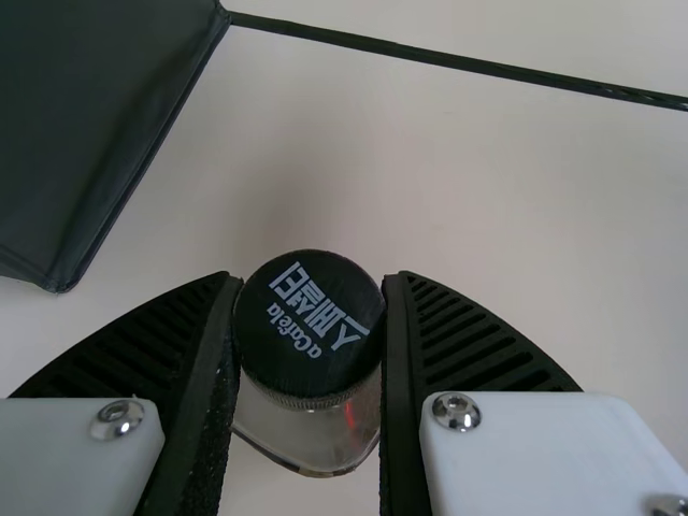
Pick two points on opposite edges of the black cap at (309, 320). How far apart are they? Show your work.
Real size ~ 3.9 cm
Edges: (309, 249), (309, 399)
Size in pixels = 399 - 249 = 150 px
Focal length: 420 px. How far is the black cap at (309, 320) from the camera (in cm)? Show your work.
Distance = focal length * real size / size in pixels = 420 * 3.9 / 150 = 10.9 cm
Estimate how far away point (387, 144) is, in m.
0.306
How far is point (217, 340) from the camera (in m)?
0.096
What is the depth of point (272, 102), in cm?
32.0
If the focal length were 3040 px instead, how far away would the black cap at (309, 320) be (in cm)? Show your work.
Distance = focal length * real size / size in pixels = 3040 * 3.9 / 150 = 79.0 cm
